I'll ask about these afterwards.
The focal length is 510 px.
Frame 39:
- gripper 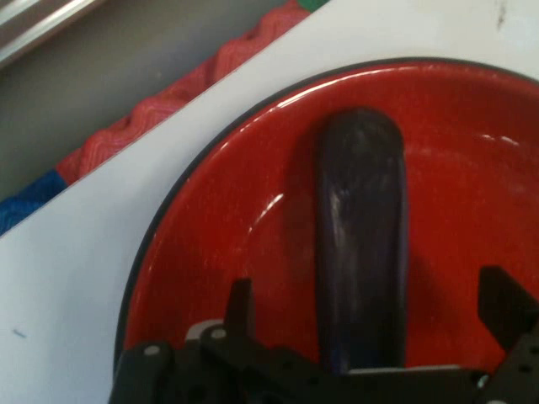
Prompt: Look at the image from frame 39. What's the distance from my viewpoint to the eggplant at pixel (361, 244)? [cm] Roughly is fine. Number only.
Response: 21

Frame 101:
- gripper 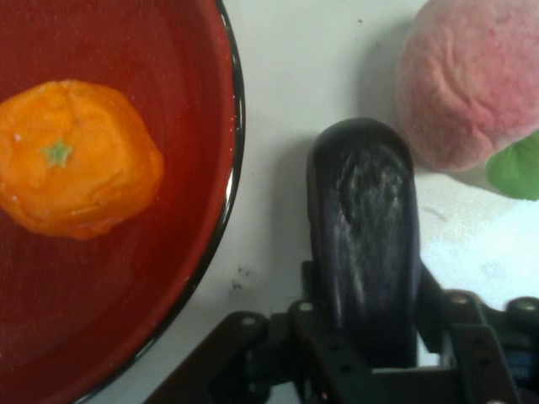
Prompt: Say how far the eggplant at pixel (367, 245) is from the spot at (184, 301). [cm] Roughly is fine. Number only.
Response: 8

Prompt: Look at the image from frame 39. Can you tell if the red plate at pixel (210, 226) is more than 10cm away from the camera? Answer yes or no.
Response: yes

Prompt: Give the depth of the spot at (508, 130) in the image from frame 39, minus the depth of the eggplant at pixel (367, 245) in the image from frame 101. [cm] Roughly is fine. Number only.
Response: 8

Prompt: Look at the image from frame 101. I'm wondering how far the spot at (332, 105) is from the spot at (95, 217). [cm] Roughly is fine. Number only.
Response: 12

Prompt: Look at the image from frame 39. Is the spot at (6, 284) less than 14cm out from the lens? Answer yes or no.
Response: no

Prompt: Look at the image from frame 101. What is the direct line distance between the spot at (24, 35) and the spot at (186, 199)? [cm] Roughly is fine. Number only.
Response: 10

